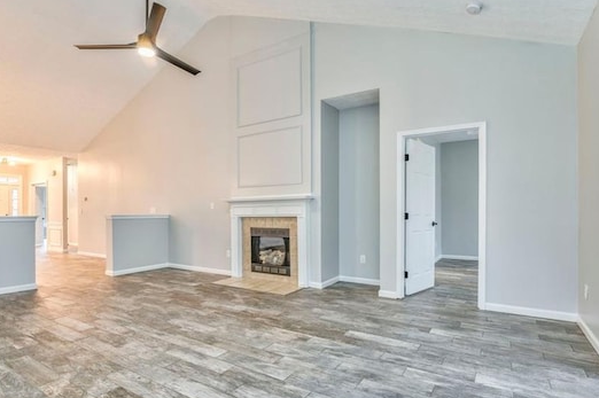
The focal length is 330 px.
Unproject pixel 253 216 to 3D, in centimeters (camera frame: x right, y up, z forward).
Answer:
(-78, -29, 541)

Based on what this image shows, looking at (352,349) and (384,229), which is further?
(384,229)

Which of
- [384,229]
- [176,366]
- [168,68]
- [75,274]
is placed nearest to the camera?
[176,366]

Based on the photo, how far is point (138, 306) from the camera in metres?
3.74

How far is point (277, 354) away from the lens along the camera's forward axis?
250cm

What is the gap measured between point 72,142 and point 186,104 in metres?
3.87

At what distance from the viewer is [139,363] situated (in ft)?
7.60

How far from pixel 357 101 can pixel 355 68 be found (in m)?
0.49

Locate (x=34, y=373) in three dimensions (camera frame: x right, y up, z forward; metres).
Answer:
(-1.83, -1.21, 2.12)

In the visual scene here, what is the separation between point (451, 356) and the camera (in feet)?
8.31

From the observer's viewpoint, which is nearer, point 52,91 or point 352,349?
point 352,349

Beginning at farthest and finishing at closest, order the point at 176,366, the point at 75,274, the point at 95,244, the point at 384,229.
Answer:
the point at 95,244 > the point at 75,274 > the point at 384,229 > the point at 176,366

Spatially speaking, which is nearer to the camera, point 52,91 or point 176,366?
point 176,366

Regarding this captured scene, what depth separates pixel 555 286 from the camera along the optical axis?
3447mm

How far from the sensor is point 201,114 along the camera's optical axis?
6.26 m

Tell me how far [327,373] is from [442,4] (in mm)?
3270

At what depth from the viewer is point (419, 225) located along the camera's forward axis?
4621 mm

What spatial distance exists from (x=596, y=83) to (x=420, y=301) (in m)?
2.68

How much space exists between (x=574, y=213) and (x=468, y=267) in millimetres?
3415

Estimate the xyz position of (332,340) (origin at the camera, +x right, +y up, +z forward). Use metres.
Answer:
(0.28, -1.23, 2.82)

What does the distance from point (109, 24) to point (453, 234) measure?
807 centimetres

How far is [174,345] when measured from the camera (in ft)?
8.68

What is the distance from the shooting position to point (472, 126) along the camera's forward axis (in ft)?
12.6
